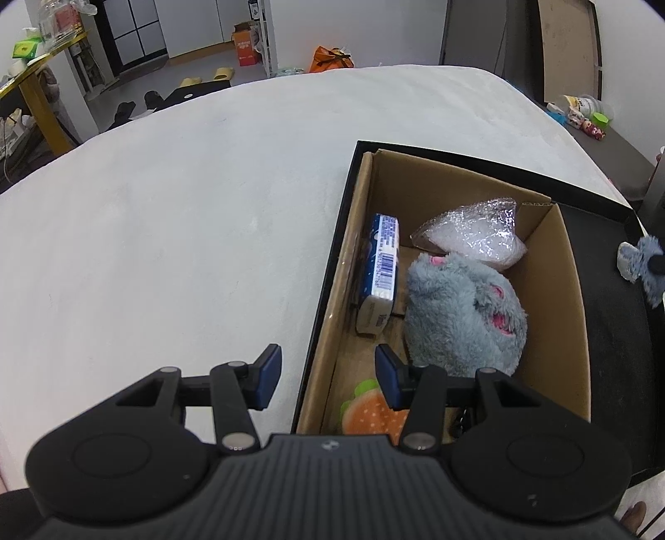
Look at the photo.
<question>Depth of point <161, 56> from the viewer? [m] Use a full sentence.</question>
<answer>In camera coordinates, point <161, 56> has a depth of 1.83 m.</answer>
<question>am i right that point <448, 72> is further from camera than point <403, 326>
True or false?</question>
<answer>true</answer>
<question>Depth estimate for point <399, 101>, please. [m] Use a full sentence.</question>
<answer>In camera coordinates, point <399, 101> has a depth of 0.41 m.</answer>
